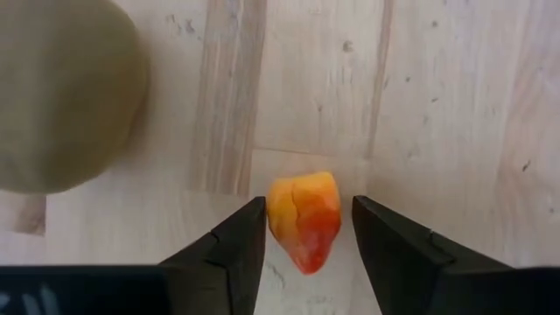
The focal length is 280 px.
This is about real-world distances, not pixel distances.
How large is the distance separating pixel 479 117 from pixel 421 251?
2.76 inches

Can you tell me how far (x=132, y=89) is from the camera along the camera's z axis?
10.3 cm

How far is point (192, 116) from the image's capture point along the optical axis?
0.119m

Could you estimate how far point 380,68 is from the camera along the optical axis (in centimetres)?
10.8

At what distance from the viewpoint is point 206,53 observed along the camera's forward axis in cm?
11.6

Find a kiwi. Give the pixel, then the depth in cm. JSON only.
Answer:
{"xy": [60, 96], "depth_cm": 8.3}

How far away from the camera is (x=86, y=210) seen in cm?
13.0

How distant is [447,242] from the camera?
0.068m

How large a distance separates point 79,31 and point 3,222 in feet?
0.371

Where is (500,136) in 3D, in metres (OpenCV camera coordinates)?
(0.082, -0.009, 0.105)

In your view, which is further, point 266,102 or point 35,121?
point 266,102

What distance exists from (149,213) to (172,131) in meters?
0.038

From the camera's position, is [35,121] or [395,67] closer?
[35,121]

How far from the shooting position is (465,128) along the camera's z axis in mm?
106

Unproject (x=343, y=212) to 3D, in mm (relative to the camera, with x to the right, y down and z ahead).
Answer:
(25, 21, 115)

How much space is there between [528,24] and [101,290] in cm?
14.4

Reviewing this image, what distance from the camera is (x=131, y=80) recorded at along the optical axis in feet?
0.332

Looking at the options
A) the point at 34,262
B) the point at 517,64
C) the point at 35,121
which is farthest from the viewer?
the point at 34,262
